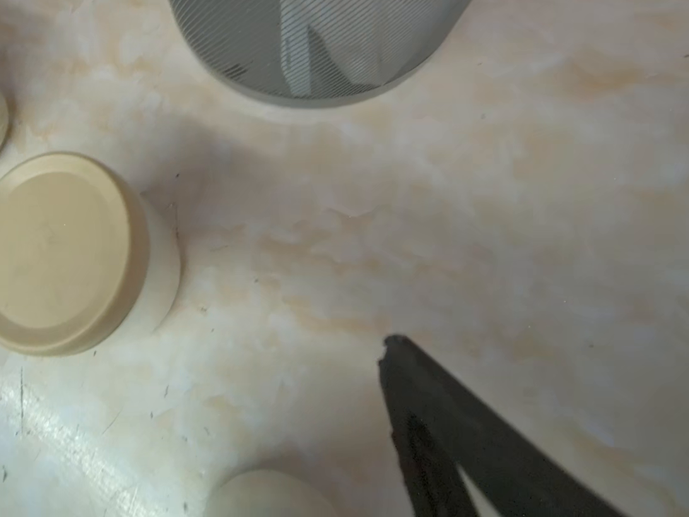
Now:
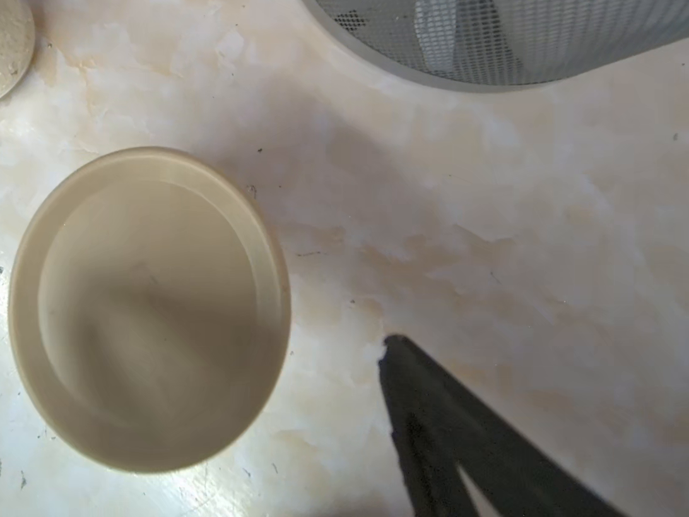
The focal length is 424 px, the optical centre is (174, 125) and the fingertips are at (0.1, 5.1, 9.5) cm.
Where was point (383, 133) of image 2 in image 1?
[266, 148]
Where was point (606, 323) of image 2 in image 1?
[454, 267]
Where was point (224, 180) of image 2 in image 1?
[101, 169]
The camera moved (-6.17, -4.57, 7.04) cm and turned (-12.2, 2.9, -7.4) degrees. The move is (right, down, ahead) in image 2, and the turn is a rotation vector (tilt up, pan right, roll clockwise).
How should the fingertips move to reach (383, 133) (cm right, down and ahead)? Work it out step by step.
Same point in image 1: (266, 148)
Lens distortion: small
Without the rotation = (266, 148) rotated by (12.2, -2.9, 7.4) degrees = (247, 68)
Shift in x = 247 - 383 = -136 px
Pixels from centre = 247 - 174 = 73 px
Depth = (focal length * move right - pixels from centre * move ahead) / shift = (424 * (-6.17) - 73 * 7.04) / (-136) = (-2616.08 - 513.92) / (-136) = -3130 / (-136) = 23.0 cm
Right of the camera = (x - centre x) * depth / focal length = (383 - 174) * 23.0 / 424 = 11.3 cm
Down from the camera = (y - centre y) * depth / focal length = (133 - 125) * 23.0 / 424 = 0.4 cm
From the fingertips = (right, down, depth) - fingertips = (11.3, 0.4, 23.0) - (0.1, 5.1, 9.5) = (11.2, -4.7, 13.5) cm
Between the fingers? no
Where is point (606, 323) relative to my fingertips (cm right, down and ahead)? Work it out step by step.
Same point in image 1: (454, 267)
Lens distortion: small
Without the rotation = (454, 267) rotated by (12.2, -2.9, 7.4) degrees = (397, 200)
Shift in x = 397 - 606 = -209 px
Pixels from centre = 397 - 174 = 223 px
Depth = (focal length * move right - pixels from centre * move ahead) / shift = (424 * (-6.17) - 223 * 7.04) / (-209) = (-2616.08 - 1569.92) / (-209) = -4186 / (-209) = 20.0 cm
Right of the camera ≈ 20.4 cm
Down from the camera ≈ 8.8 cm
From the fingertips = (right, down, depth) - fingertips = (20.4, 8.8, 20.0) - (0.1, 5.1, 9.5) = (20.3, 3.7, 10.5) cm
Between the fingers? no
